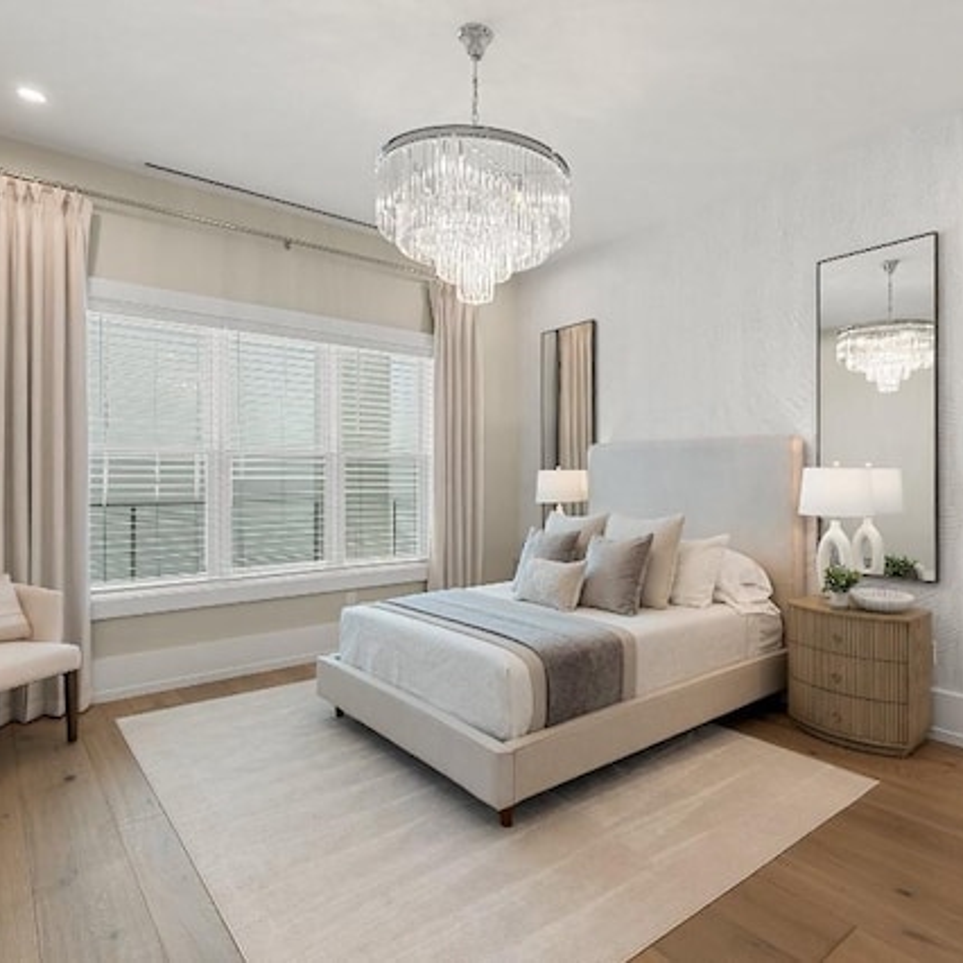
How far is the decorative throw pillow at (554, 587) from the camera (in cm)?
344.9
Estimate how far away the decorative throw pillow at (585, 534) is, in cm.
391.0
